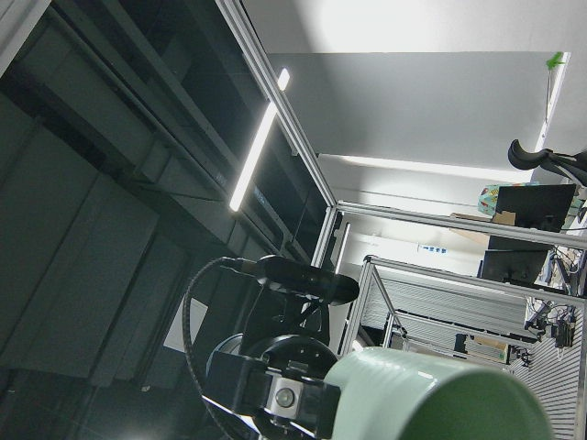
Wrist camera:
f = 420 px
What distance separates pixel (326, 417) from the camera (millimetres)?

192 millimetres

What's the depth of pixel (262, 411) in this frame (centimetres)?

23.7 centimetres

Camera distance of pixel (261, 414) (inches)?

9.5 inches

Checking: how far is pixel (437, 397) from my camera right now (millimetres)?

191 millimetres

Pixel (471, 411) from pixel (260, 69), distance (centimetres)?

85.6 centimetres

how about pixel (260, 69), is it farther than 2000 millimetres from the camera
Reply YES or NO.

NO

